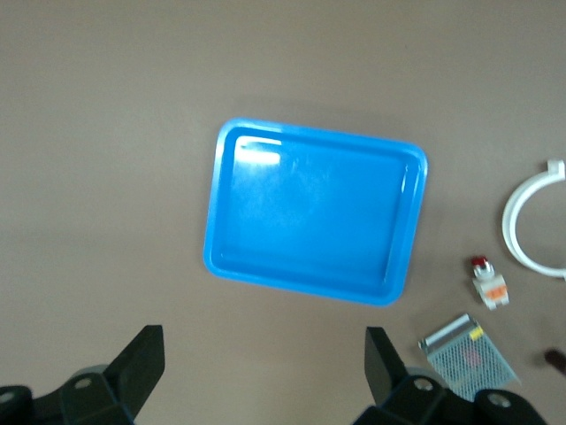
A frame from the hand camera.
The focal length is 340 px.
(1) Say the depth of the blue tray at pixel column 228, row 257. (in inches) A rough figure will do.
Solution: 24 inches, roughly.
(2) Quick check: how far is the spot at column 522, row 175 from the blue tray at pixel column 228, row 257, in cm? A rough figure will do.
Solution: Straight line: 50 centimetres.
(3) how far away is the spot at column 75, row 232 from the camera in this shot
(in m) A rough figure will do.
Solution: That's 0.62 metres.
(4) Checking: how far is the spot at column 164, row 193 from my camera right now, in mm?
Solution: Looks like 598 millimetres.
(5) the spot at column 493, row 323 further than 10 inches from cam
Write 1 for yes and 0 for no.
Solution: 1
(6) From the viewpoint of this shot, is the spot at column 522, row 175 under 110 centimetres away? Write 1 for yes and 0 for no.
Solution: 1
